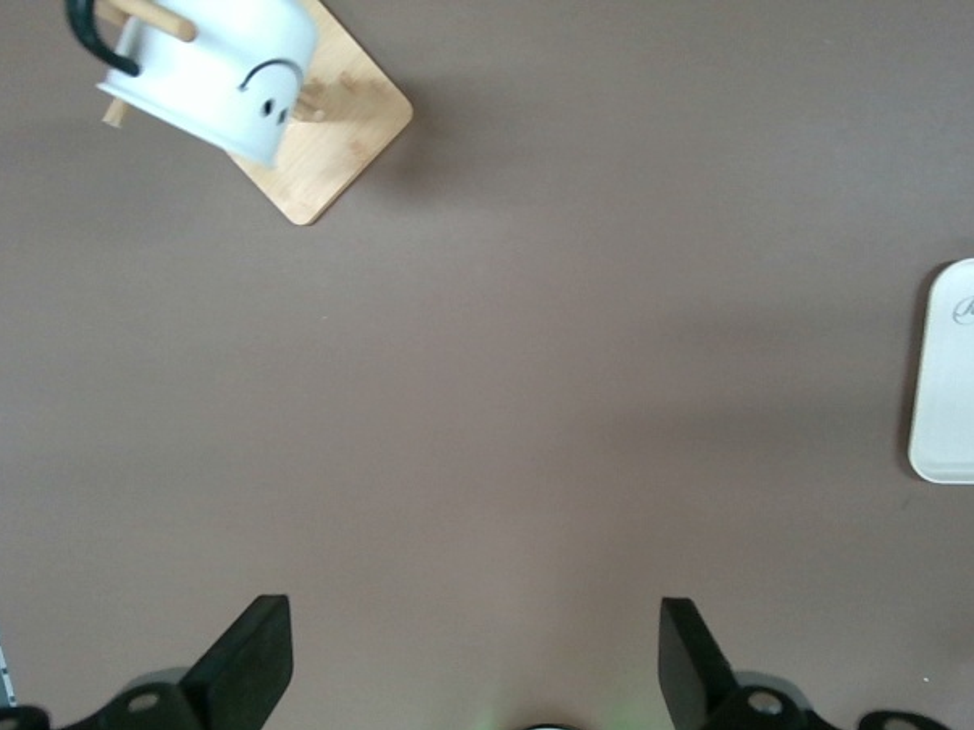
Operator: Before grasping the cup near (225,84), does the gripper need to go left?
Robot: yes
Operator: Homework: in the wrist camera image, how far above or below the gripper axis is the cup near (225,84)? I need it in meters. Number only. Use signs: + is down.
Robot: -0.209
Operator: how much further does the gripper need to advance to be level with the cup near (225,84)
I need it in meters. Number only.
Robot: 0.177
